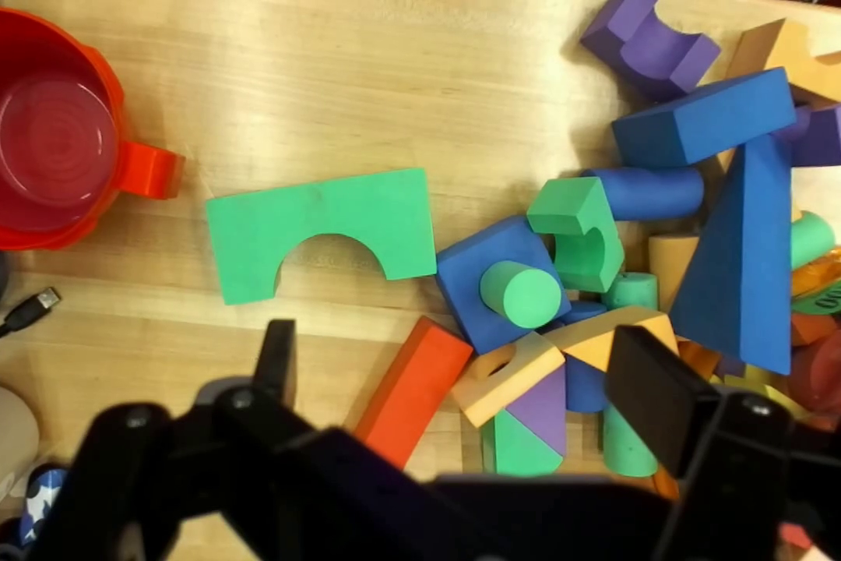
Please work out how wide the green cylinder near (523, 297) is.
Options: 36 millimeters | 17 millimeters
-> 36 millimeters
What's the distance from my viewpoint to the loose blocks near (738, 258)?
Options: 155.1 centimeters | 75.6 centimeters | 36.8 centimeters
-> 36.8 centimeters
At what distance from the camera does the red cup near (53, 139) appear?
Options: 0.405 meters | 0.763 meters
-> 0.405 meters
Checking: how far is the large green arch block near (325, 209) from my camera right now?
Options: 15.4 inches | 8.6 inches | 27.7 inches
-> 15.4 inches
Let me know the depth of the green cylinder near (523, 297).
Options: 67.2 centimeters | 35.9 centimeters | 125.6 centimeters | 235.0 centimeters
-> 35.9 centimeters
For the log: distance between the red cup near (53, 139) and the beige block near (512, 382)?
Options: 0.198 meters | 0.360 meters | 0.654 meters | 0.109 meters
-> 0.360 meters
